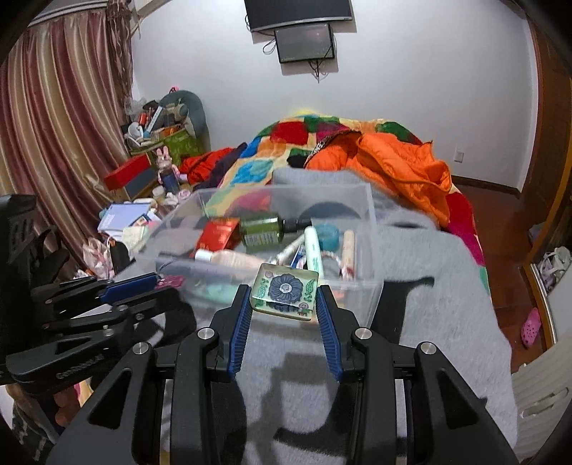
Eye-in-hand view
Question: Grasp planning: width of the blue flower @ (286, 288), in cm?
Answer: 1.9 cm

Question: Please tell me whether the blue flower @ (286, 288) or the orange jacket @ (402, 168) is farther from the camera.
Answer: The orange jacket

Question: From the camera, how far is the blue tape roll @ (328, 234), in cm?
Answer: 26.9 cm

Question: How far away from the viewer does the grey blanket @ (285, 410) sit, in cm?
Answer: 13.0 cm

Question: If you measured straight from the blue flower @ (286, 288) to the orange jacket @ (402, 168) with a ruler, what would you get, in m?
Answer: 0.419 m

